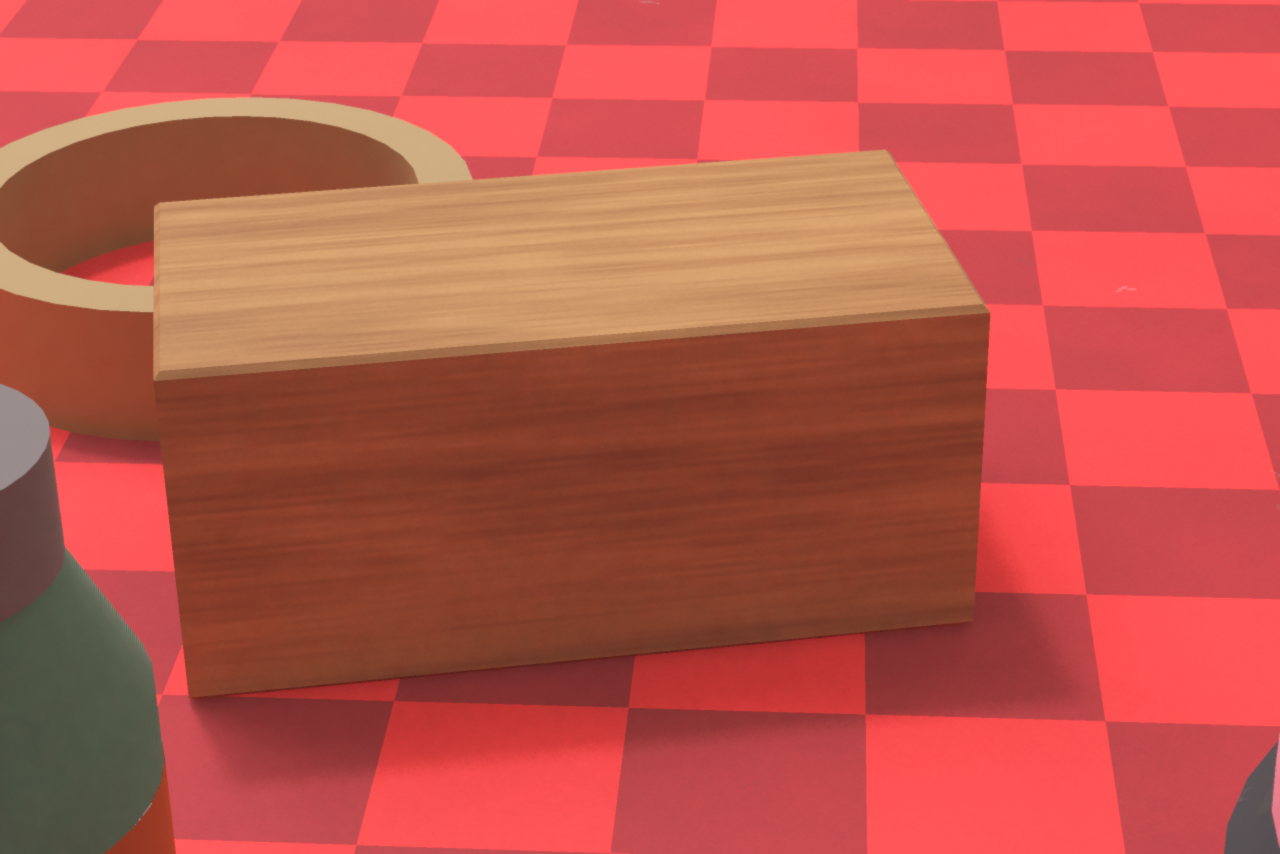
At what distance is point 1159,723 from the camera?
37.0 cm

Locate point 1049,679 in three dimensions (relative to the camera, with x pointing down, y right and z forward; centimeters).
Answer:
(3.6, 5.8, 38.0)

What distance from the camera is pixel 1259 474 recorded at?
0.43m

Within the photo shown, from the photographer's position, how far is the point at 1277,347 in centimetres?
47.1

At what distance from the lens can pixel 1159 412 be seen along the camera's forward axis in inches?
17.71

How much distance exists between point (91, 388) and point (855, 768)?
155mm

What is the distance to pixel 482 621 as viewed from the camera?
1.240ft

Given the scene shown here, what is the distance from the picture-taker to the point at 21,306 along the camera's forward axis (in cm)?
44.1

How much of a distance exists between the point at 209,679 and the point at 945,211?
20.7 cm

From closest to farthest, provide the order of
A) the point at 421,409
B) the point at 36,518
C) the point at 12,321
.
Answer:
the point at 36,518 → the point at 421,409 → the point at 12,321

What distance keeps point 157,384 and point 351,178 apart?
16.0cm

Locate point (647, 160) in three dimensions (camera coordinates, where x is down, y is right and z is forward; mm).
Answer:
(-55, 2, 549)

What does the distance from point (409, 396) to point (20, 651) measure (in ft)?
0.39

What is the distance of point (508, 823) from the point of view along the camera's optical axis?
35.1 cm

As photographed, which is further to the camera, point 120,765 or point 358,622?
point 358,622

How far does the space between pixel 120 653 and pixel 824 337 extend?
0.440 feet

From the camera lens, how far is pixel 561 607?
37.9 cm

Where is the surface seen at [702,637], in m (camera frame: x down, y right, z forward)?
(0.030, 0.009, 0.385)

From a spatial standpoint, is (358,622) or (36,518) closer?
(36,518)

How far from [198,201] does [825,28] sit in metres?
0.25

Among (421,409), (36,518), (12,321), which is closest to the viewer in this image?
(36,518)

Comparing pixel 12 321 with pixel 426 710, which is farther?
pixel 12 321

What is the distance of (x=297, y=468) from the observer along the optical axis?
36.2 centimetres
